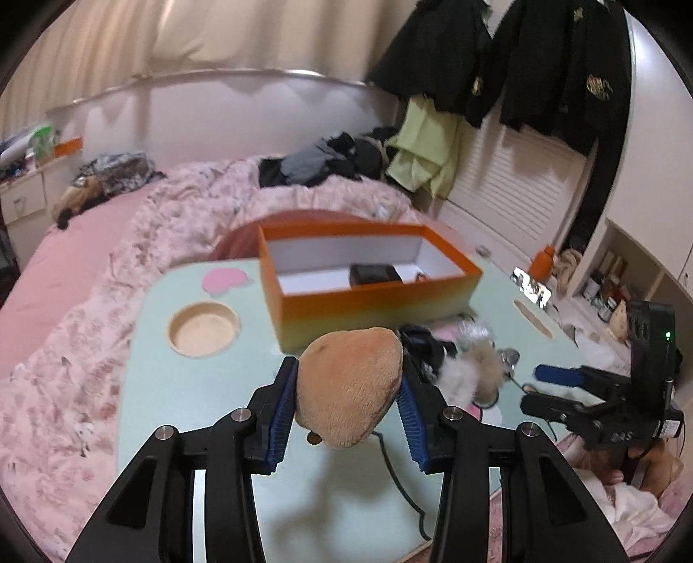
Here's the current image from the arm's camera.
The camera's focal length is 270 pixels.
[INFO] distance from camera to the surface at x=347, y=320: 239 mm.
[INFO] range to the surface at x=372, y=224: 337 mm.
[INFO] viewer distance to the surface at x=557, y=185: 646 mm.
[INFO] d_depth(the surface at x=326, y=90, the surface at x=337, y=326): 870 mm.
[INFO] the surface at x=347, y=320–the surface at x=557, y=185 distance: 924 mm.
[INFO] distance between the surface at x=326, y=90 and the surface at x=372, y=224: 1264 mm.
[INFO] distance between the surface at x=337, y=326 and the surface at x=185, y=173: 948 mm.
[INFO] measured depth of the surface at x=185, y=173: 794 mm.
